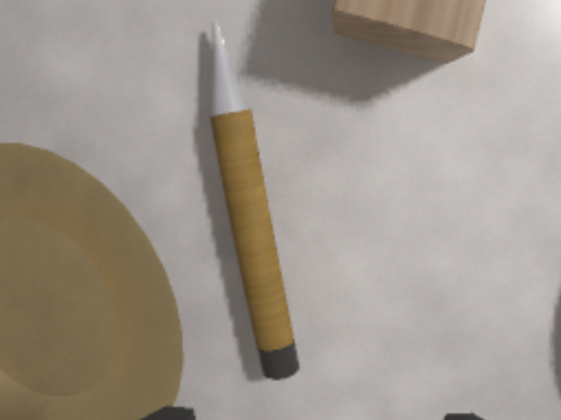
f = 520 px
Prompt: Not the pixel distance, the real one: how far is the plate near [38, 300] from pixel [361, 1]? Answer in a sentence.
Response: The plate near [38, 300] and pixel [361, 1] sit about 194 millimetres from each other.

Prompt: From the camera, how far is the marker near [251, 218]? Answer in a sentence.
Response: From the look of it, the marker near [251, 218] is 195 millimetres from the camera.

Prompt: how far the marker near [251, 218] from pixel [414, 350]
Answer in a sentence.
Response: The distance separating the marker near [251, 218] and pixel [414, 350] is roughly 92 millimetres.

Prompt: What is the distance between pixel [320, 300] and pixel [126, 302], measured point to point? Answer in a sentence.
Response: The distance from pixel [320, 300] to pixel [126, 302] is 84 millimetres.

Prompt: Tell me the distance from the viewpoint to the plate near [38, 300]. Answer in a sentence.
Response: The distance between the lens and the plate near [38, 300] is 227 millimetres.

Prompt: What's the depth of pixel [309, 139] in this frame? Answer in a sentence.
Response: Along the camera's viewing axis, pixel [309, 139] is 203 millimetres out.

Prompt: Depth to pixel [540, 89], please. Answer in a sentence.
Response: The distance between the lens and pixel [540, 89] is 187 millimetres.

